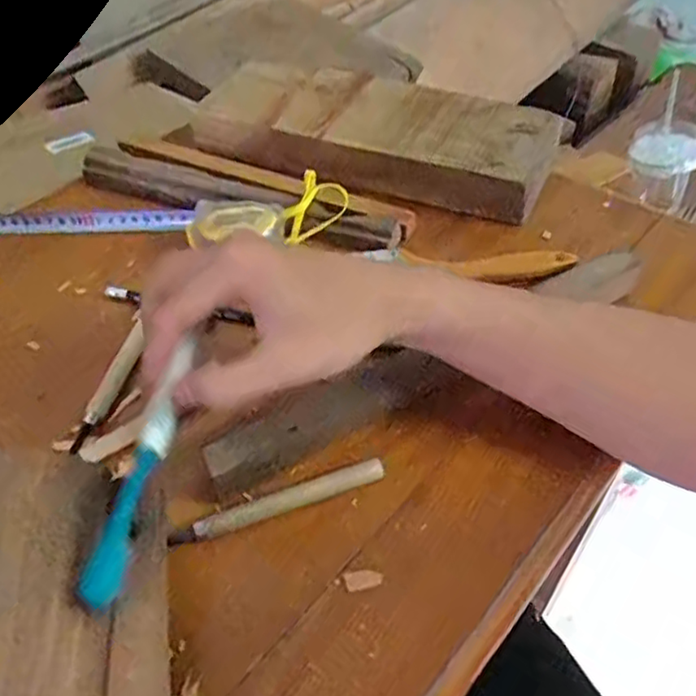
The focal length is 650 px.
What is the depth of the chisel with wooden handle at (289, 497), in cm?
34.7
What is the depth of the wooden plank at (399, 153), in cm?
56.8
